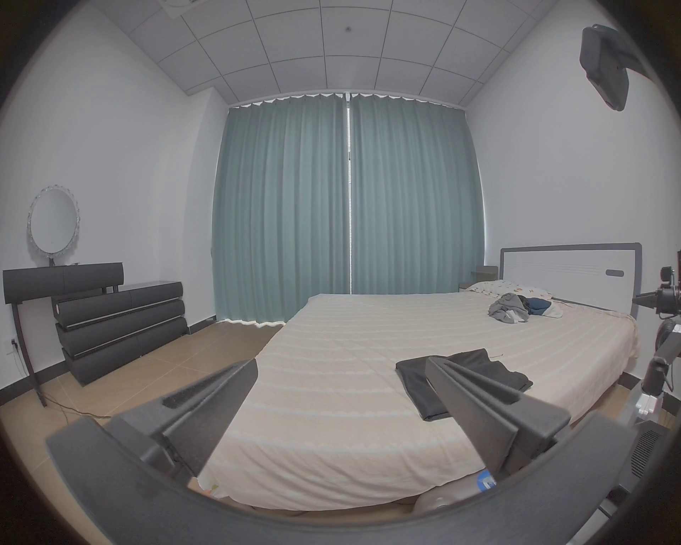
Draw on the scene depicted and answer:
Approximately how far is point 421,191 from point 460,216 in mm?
571

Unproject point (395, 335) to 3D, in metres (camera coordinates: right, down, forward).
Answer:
(0.232, 0.254, 0.709)

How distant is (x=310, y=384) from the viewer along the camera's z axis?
0.413 meters

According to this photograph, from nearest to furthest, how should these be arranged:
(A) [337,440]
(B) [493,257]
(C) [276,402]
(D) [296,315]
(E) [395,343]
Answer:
(A) [337,440] → (C) [276,402] → (E) [395,343] → (D) [296,315] → (B) [493,257]

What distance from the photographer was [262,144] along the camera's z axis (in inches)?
72.57

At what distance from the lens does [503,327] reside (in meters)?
0.667

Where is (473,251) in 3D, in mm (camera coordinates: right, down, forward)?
(1651, -273, 1930)

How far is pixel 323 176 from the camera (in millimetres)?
1864

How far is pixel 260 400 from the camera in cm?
34.4

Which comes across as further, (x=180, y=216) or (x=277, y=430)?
(x=180, y=216)

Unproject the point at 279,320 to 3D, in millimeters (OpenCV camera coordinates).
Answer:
(-674, 545, 2023)

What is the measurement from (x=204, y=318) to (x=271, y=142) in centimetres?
220.8

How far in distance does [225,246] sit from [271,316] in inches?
38.63

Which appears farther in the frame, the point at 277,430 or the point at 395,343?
the point at 395,343

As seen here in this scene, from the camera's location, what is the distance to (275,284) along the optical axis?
198.0 centimetres

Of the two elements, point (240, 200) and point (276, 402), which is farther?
point (240, 200)

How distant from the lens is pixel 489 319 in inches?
31.25

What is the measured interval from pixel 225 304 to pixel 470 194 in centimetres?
328.3

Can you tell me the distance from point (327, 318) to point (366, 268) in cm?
107.6

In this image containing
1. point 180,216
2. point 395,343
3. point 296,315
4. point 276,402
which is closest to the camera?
point 276,402

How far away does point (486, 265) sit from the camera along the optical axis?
1.849 m

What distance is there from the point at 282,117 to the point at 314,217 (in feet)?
4.637

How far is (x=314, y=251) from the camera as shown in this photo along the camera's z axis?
1.934 metres
